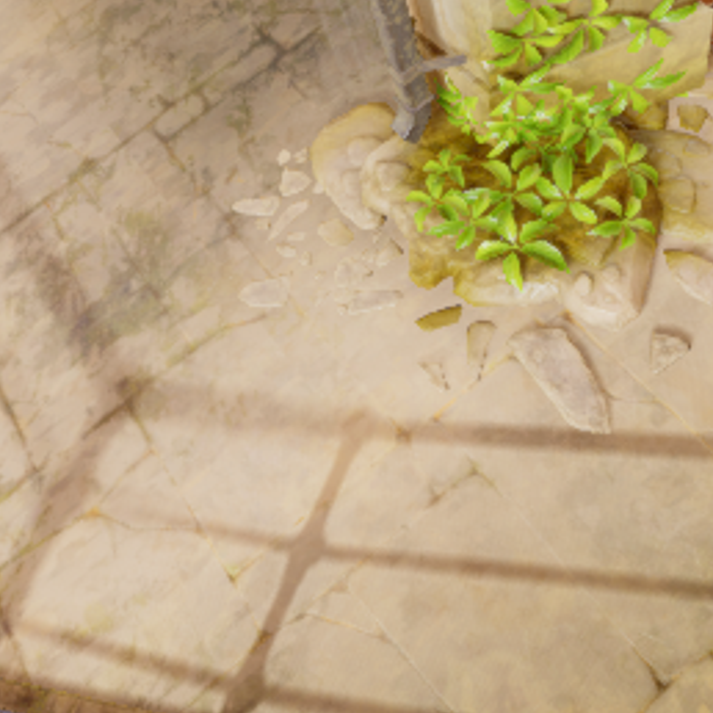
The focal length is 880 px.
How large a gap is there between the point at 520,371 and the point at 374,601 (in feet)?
3.91

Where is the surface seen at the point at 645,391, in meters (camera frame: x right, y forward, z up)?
(1.22, 4.04, -0.11)

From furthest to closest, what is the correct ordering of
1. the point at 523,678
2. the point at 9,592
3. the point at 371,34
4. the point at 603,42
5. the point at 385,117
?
the point at 371,34 → the point at 385,117 → the point at 9,592 → the point at 603,42 → the point at 523,678

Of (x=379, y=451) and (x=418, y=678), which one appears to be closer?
(x=418, y=678)

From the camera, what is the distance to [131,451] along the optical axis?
4465mm

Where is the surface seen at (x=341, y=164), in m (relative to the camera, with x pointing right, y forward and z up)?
(-0.10, 4.78, 1.08)

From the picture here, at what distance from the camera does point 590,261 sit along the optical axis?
4.14m

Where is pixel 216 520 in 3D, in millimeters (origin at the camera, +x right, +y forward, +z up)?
(-671, 4238, -725)

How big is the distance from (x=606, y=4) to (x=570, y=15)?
0.15 meters

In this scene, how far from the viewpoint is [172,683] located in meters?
4.01

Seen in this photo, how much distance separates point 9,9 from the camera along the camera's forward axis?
6.04 meters

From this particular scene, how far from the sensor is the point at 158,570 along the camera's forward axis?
421 centimetres

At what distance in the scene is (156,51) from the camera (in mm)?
5523

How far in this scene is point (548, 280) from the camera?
4176 millimetres

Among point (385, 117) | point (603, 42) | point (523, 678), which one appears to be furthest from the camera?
point (385, 117)

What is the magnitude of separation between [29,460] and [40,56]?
9.58ft

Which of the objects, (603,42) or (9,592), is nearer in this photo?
(603,42)

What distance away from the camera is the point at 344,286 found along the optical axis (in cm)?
454

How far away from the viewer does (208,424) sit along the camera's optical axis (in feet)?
14.5

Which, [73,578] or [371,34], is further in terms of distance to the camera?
[371,34]

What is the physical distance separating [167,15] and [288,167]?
169 centimetres

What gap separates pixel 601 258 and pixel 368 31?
2.11 meters

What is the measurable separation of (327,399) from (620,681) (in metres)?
1.64
